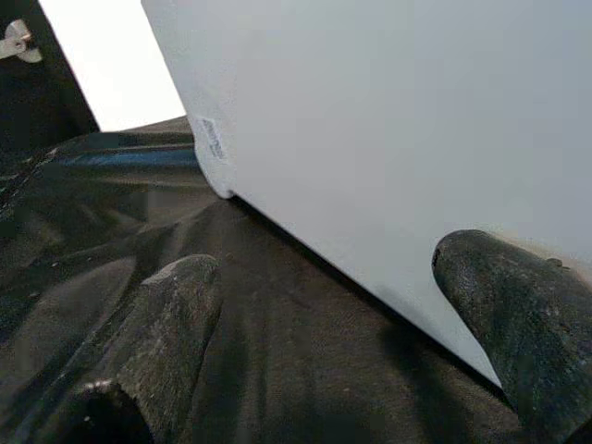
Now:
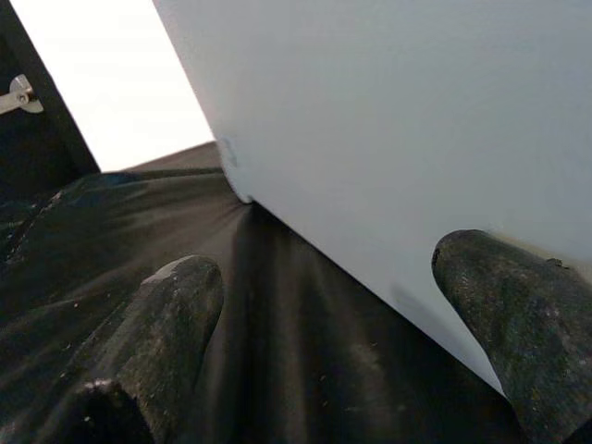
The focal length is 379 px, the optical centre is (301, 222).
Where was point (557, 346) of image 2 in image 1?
on the gripper
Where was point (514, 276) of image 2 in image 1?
on the gripper
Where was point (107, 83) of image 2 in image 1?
[110, 35]
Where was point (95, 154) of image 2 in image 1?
[94, 112]
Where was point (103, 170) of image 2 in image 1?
[102, 129]
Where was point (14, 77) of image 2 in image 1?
[10, 22]
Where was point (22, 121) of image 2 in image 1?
[19, 71]
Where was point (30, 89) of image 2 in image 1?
[27, 36]
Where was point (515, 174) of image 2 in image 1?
out of view
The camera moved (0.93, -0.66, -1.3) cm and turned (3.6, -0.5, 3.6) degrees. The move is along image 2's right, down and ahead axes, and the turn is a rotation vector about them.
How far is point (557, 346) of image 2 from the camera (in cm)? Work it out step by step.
Match in image 1: it moves with the camera, so can't triangulate
Estimated depth ≈ 6.1 cm
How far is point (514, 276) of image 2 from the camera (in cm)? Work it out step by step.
Match in image 1: it moves with the camera, so can't triangulate
Estimated depth ≈ 7.4 cm
